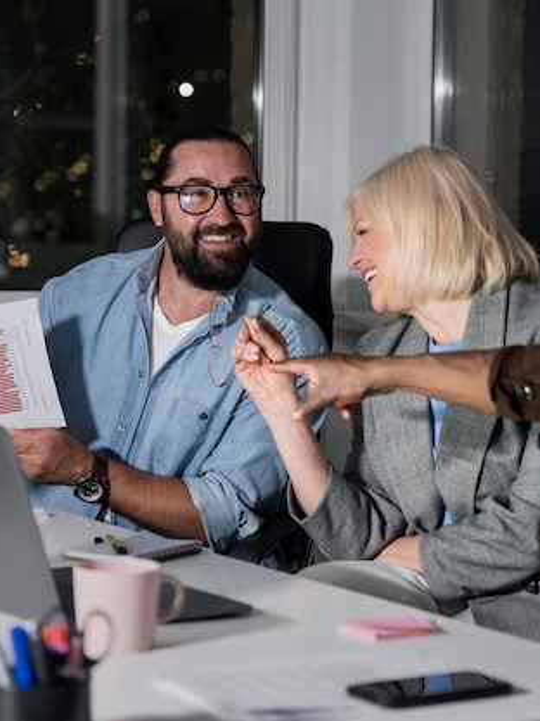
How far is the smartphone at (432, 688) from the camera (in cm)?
244.0
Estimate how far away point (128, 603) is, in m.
2.55
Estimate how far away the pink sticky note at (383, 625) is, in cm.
266.5
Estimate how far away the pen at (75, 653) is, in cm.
228.0
